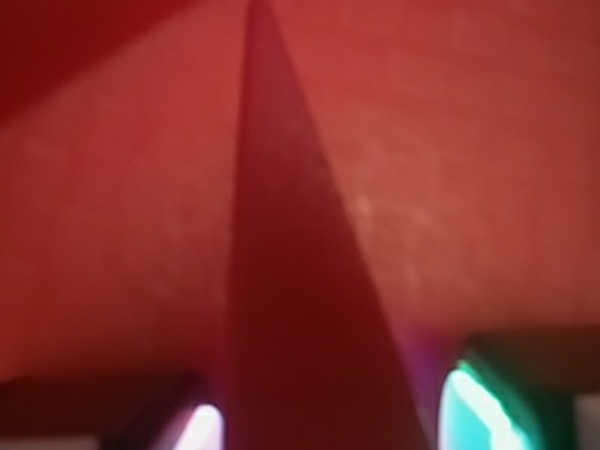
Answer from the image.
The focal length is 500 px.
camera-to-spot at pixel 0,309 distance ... 2.8 inches
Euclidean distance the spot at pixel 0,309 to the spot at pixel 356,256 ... 2.0 inches
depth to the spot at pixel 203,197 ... 2.7 inches
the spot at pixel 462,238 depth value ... 2.8 inches
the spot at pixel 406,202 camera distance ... 2.8 inches
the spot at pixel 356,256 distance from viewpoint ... 2.6 inches
